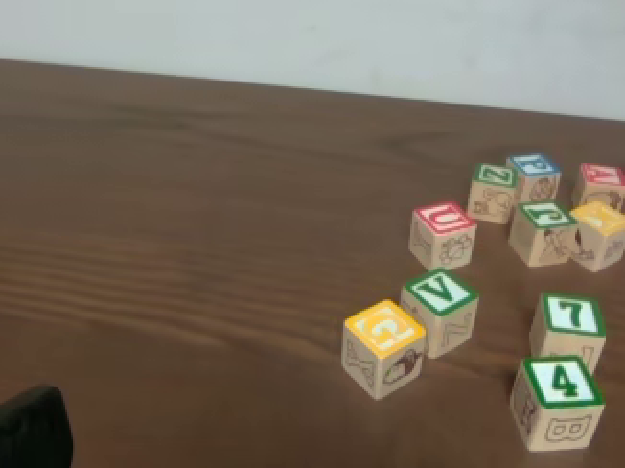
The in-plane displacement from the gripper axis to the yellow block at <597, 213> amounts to 5.9 inches right and 4.4 inches down.
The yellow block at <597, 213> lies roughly 13.5 inches from the fingertips.
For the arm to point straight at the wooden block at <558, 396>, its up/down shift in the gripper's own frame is 4.9 inches down.
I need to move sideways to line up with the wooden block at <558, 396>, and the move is 3.4 inches right.
